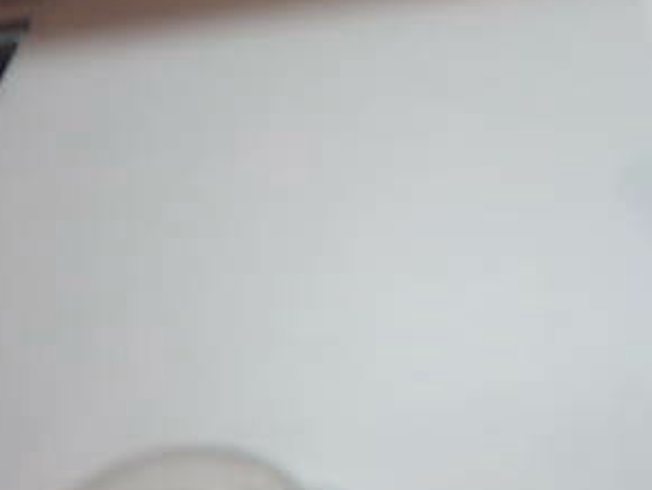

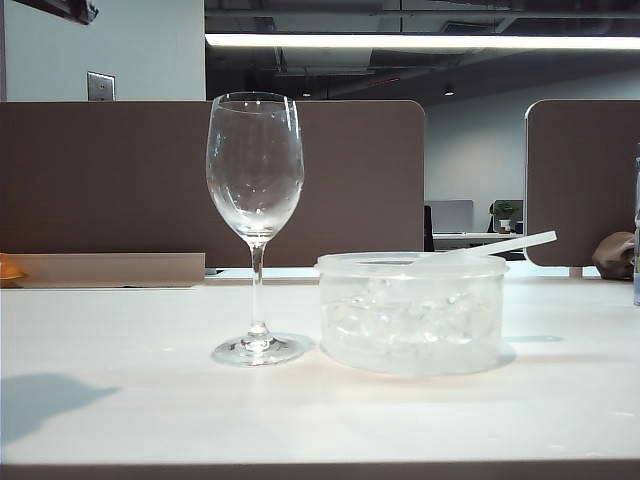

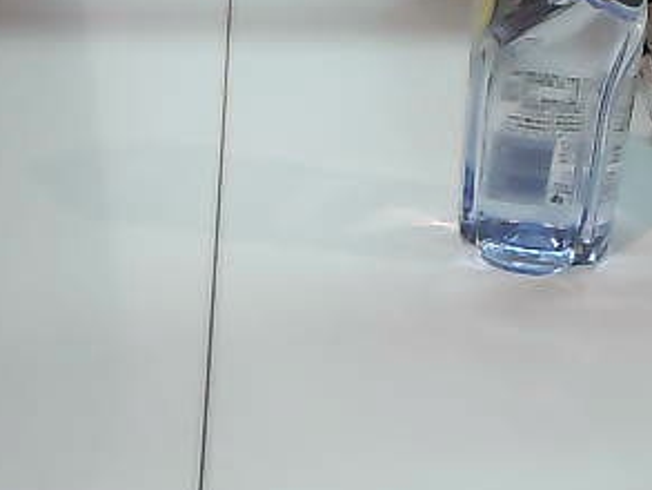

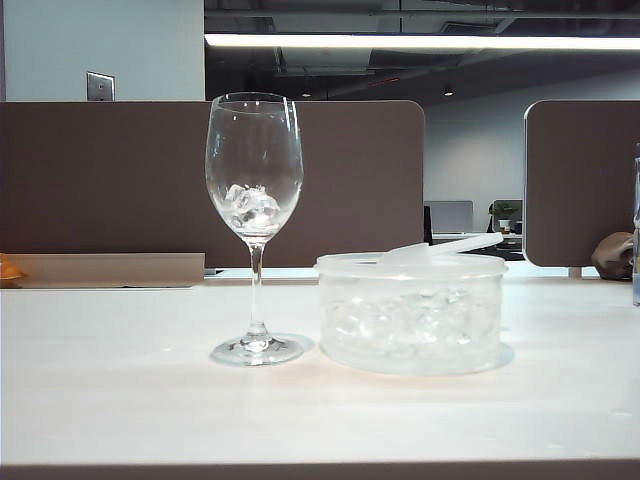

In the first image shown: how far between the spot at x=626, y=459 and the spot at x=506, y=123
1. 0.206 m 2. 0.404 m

1

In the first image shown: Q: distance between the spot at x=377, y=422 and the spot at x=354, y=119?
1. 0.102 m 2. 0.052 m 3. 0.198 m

3

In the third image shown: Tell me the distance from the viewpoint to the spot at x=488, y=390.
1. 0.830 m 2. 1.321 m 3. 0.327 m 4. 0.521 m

3

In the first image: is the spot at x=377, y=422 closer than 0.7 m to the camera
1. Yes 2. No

1

